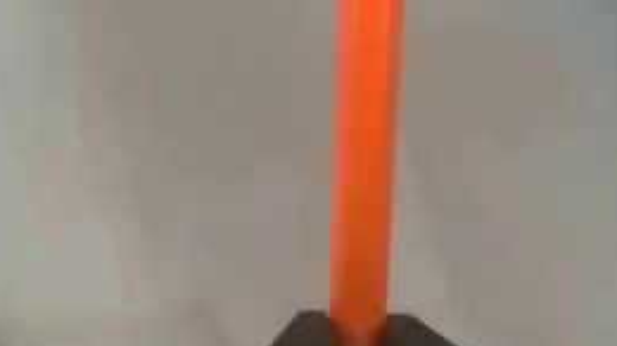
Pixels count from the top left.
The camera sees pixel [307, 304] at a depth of 16 cm.
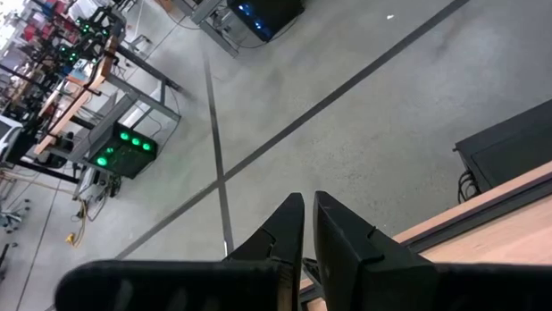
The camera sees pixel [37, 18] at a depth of 315 cm.
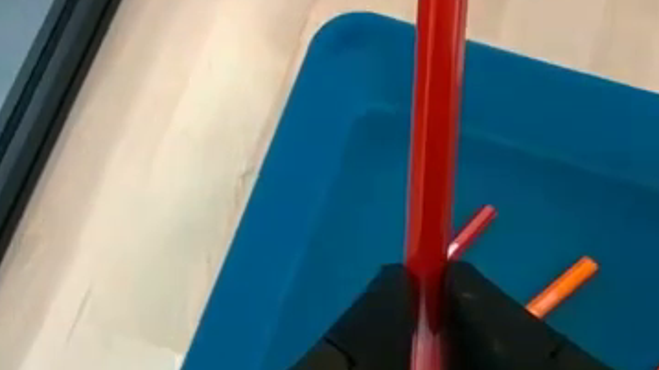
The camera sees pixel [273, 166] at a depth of 22 cm.
